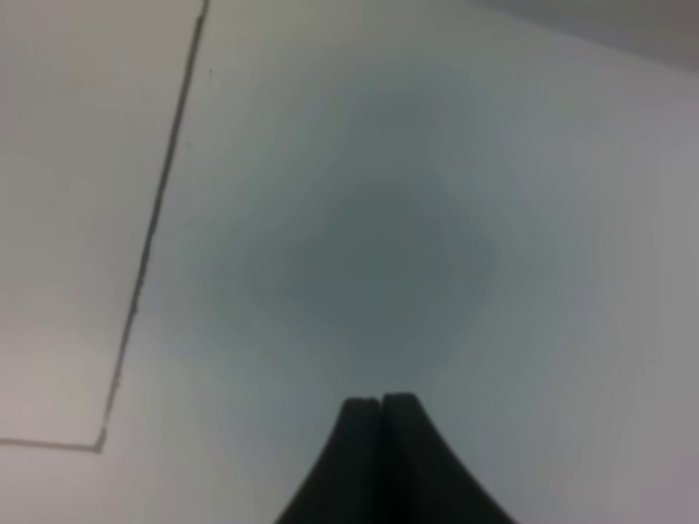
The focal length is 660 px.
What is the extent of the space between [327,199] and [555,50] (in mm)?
127

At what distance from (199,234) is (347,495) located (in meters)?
0.199

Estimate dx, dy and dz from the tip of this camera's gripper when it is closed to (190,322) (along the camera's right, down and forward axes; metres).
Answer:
(-0.068, -0.008, 0.147)

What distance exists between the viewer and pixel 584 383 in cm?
30.4

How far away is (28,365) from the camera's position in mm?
254

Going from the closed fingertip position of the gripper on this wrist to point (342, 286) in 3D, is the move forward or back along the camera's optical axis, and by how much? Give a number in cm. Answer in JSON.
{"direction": "forward", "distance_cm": 16.0}

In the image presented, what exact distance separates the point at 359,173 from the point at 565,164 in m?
0.097

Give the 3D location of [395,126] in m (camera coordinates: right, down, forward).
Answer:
(0.021, -0.061, 0.287)

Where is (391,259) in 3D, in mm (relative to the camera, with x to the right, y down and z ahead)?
(19, -3, 284)

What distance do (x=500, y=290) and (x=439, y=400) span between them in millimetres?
56

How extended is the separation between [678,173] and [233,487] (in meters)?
0.249

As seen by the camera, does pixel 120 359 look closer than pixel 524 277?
Yes

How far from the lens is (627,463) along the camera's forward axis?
12.14 inches

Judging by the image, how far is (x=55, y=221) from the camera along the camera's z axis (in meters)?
0.257

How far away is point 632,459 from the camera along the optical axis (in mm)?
309

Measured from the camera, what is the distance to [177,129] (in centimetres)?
26.8

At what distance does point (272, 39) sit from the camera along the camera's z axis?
276mm

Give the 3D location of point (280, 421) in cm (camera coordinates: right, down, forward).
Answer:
(-2.8, 6.5, 27.4)

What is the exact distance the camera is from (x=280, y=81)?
0.277m

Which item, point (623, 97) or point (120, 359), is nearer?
point (120, 359)

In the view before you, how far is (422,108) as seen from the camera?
290mm

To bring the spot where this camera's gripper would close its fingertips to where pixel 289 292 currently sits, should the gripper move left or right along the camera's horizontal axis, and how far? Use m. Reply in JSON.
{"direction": "left", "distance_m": 0.029}

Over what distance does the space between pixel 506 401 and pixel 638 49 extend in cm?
17.6

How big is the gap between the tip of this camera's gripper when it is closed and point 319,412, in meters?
0.161
